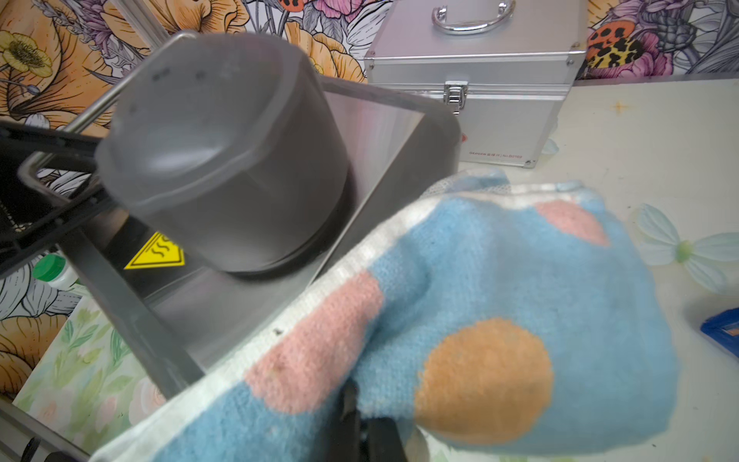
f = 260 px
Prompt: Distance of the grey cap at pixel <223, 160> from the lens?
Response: 7.9 cm

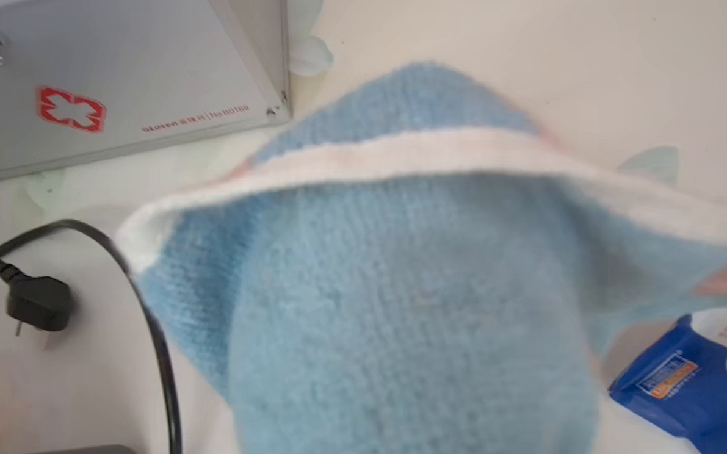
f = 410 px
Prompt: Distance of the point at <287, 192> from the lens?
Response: 7.0 cm

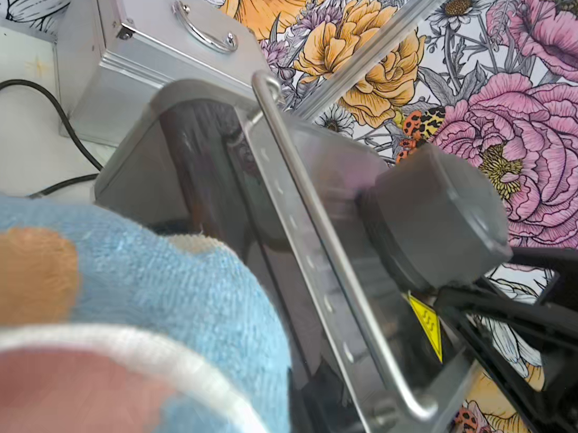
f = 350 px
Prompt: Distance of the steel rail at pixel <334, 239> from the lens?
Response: 12.0 cm

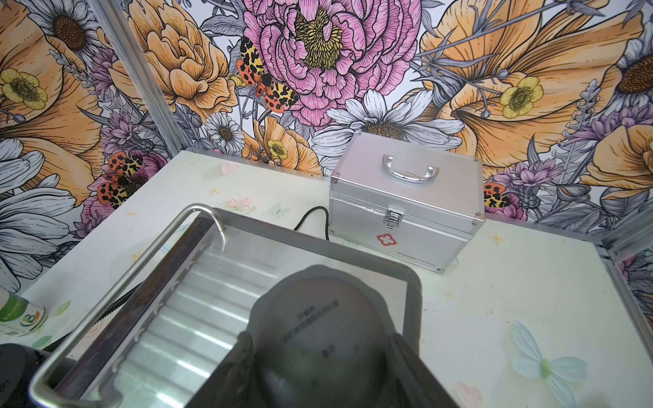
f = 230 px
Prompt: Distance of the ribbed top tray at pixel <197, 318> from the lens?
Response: 15.9 cm

